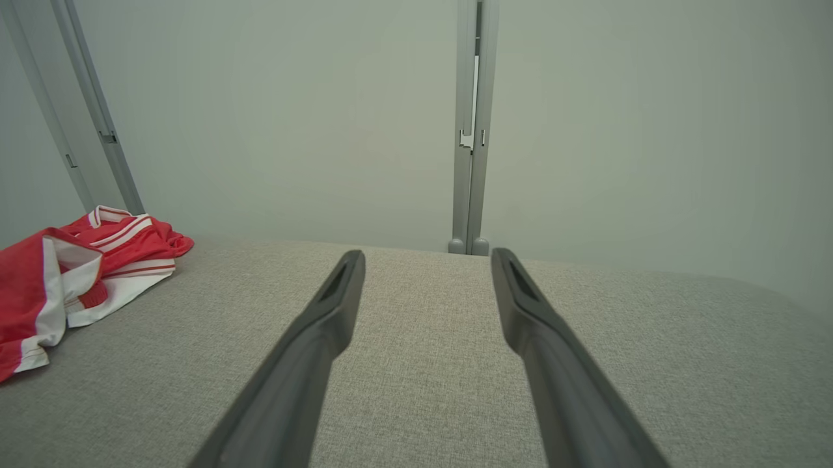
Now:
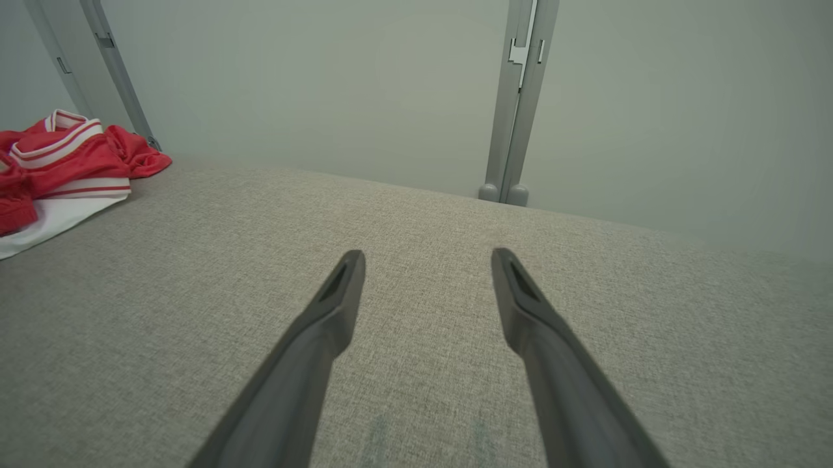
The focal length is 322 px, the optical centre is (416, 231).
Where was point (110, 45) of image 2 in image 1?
[113, 141]
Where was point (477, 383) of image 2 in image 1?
[458, 369]
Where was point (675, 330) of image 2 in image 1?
[582, 327]
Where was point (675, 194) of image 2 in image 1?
[601, 235]
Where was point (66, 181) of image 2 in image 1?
[125, 264]
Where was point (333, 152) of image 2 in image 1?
[320, 222]
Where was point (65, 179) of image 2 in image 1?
[124, 262]
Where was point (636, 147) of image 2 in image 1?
[564, 202]
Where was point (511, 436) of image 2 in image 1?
[481, 395]
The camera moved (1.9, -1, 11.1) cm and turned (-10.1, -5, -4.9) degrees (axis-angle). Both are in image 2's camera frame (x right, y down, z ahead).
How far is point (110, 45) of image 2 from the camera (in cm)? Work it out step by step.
In image 1: (113, 141)
Lens distortion: too large to triangulate
Depth by eye ≈ 71.2 cm
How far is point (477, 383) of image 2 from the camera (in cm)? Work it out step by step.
In image 1: (458, 369)
Lens distortion: small
With the camera's turn undone = (458, 369) rotated by (10.1, 5, 4.9) degrees = (475, 311)
Disparity in y = 311 - 383 = -72 px
Pixels from centre = 311 - 231 = 80 px
Depth = (focal length × move down - pixels from centre × move ahead) / disparity = (322 × (-1) - 80 × 11.1) / (-72) = (-322 - 888) / (-72) = -1210 / (-72) = 16.8 cm
